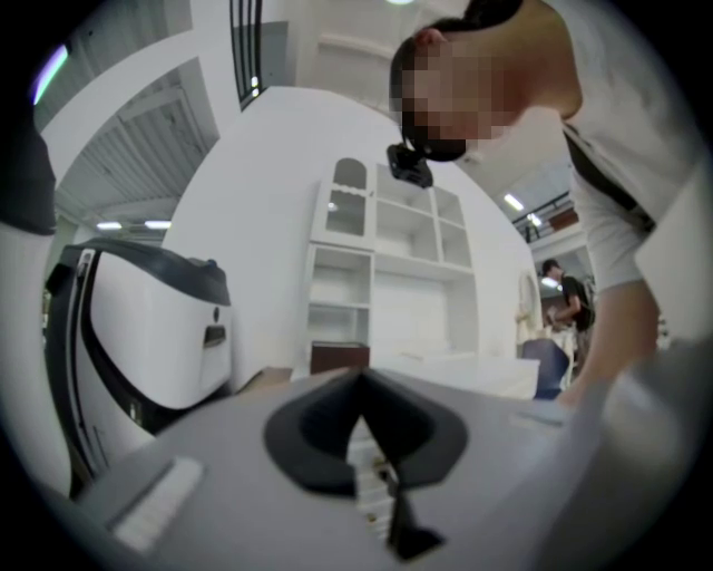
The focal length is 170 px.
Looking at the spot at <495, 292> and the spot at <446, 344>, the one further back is the spot at <495, 292>.
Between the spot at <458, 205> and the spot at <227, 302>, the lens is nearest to the spot at <227, 302>.
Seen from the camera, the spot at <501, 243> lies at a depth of 153 centimeters.
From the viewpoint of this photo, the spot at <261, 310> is 78 centimeters away.
